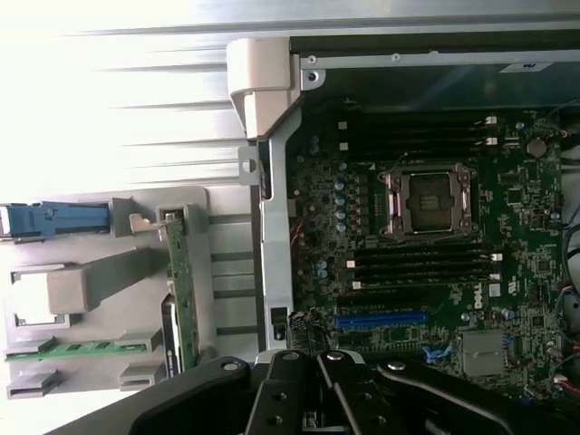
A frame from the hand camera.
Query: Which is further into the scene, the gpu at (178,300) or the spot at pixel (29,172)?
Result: the spot at pixel (29,172)
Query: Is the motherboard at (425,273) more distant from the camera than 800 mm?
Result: no
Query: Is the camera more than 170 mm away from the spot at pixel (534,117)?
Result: yes
